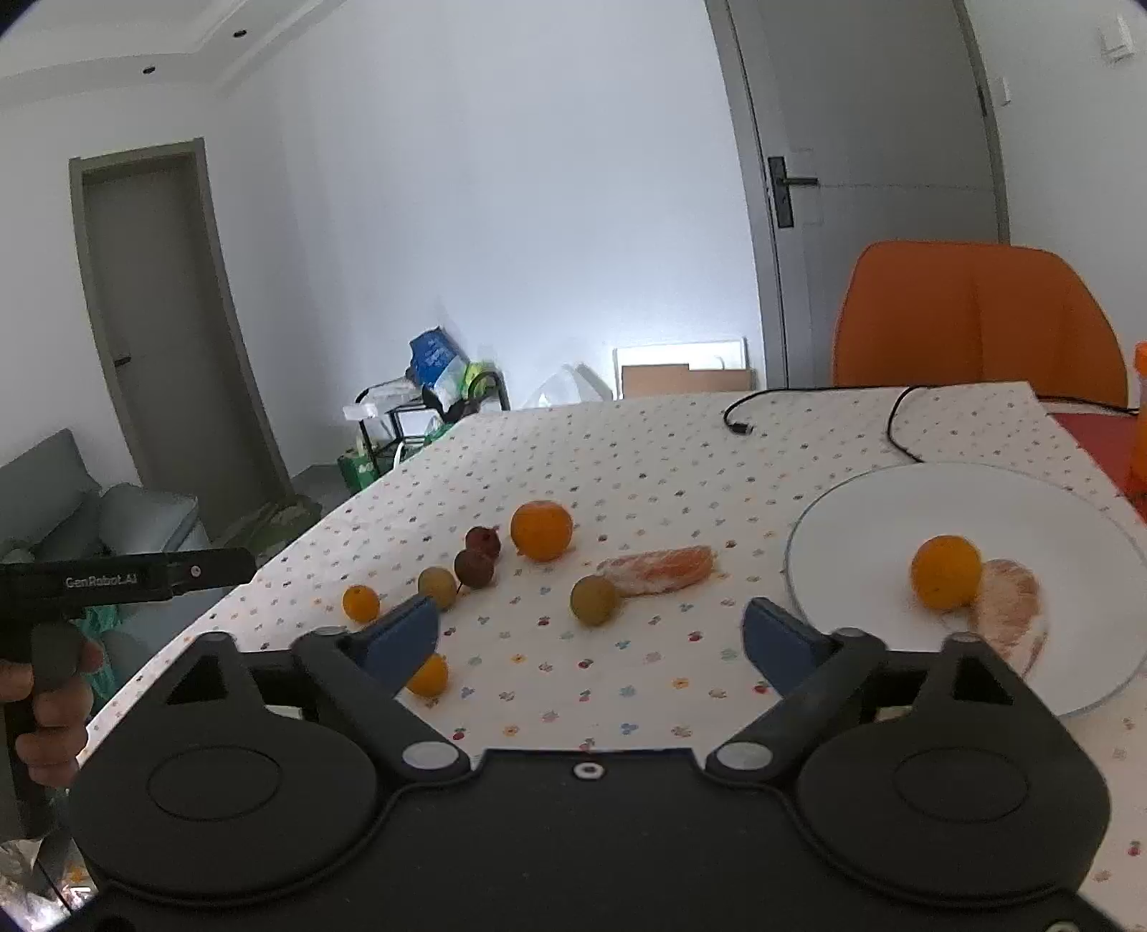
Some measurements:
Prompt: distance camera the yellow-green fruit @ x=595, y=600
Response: approx. 28.0 centimeters

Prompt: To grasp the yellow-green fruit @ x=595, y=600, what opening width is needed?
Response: approx. 2.6 centimeters

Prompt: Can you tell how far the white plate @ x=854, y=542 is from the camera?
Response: approx. 26.9 centimeters

